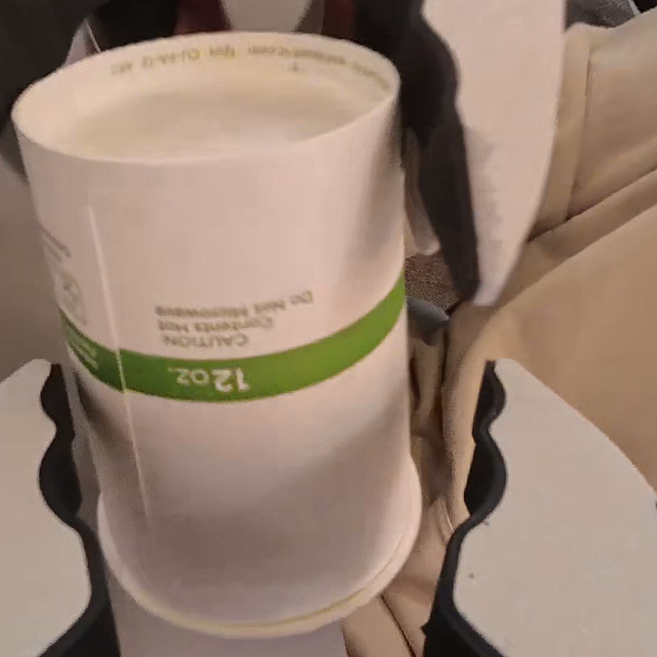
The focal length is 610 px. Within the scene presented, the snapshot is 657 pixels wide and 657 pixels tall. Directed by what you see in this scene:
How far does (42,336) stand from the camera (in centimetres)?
23.6

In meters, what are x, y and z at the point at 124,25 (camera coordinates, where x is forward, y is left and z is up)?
(0.143, 0.047, 0.066)

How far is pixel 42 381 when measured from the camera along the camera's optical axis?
107mm

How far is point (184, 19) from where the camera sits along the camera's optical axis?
15.8 cm

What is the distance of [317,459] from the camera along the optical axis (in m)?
0.10

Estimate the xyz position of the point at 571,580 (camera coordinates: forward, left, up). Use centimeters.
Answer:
(7.4, -2.9, -3.2)

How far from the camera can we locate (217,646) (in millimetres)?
214

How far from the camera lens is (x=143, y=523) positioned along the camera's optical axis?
111 mm

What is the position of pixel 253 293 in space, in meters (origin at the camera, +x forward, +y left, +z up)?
(0.087, 0.011, 0.004)

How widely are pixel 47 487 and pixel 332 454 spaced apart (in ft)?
0.15

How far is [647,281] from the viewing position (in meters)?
0.37

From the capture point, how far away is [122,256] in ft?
0.28

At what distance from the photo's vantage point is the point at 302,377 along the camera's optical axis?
0.316 feet
